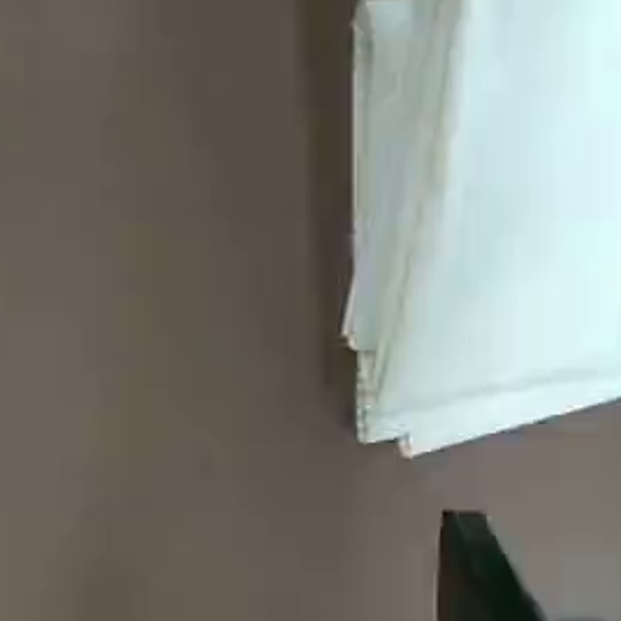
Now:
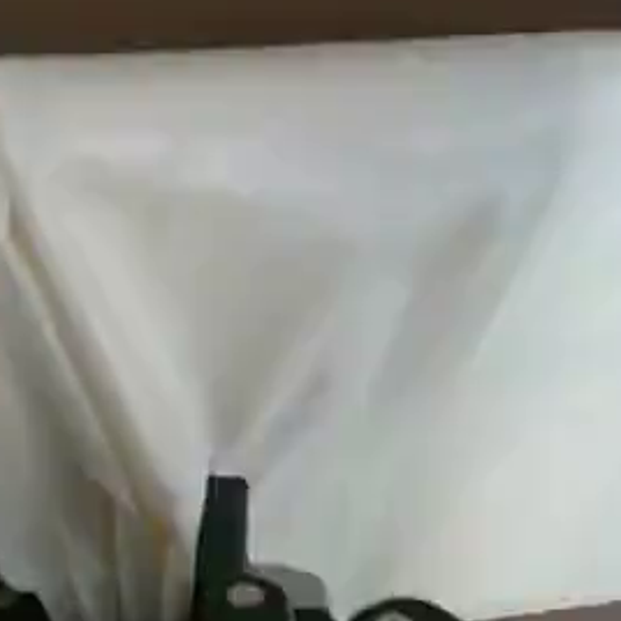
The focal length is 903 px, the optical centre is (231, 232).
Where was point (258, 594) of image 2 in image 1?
on the gripper
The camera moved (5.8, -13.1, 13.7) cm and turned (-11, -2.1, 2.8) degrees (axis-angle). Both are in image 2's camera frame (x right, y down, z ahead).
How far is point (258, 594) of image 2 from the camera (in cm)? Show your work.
Match in image 1: it moves with the camera, so can't triangulate
Estimated depth ≈ 10.9 cm
